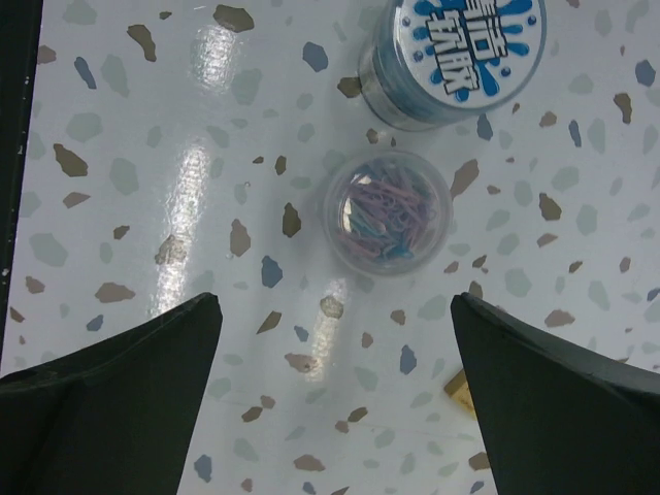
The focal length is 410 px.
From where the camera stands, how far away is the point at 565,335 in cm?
26.7

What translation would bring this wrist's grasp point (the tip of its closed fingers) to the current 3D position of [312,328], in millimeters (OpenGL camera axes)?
(-14, -27, -96)

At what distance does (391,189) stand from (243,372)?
0.460 ft

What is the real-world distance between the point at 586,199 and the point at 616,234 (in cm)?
3.3

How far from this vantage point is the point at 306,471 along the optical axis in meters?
0.265

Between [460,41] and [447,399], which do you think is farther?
[447,399]

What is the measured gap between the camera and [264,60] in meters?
0.214

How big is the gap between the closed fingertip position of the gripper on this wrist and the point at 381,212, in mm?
79

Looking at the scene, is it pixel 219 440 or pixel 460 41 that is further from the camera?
pixel 219 440

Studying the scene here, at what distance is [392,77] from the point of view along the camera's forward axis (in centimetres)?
16.7

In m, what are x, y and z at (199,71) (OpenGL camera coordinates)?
(-0.073, 0.096, -0.211)

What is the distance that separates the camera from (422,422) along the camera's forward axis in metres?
0.267

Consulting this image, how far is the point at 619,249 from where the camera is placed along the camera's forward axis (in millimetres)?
259

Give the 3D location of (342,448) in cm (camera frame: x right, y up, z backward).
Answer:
(0.3, -12.7, -26.4)

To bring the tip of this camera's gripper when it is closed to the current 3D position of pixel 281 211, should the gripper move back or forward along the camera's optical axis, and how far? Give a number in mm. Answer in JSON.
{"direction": "forward", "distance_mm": 81}

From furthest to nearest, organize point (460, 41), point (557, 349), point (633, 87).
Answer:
point (633, 87)
point (460, 41)
point (557, 349)

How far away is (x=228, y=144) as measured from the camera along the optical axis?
22.0 centimetres

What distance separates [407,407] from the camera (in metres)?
0.264

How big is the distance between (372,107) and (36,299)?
0.214m

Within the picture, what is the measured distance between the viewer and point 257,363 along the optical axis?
0.246 m

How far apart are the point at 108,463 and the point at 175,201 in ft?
0.542

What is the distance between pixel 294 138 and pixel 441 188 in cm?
8.7

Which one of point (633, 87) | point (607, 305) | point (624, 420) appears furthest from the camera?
point (607, 305)

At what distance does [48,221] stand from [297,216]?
0.440 ft

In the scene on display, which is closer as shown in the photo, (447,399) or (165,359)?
(165,359)

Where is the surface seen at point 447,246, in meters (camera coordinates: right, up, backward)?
(0.066, 0.004, -0.246)

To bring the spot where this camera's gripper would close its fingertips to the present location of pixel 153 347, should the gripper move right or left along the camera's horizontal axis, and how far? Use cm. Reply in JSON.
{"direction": "left", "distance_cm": 4.4}
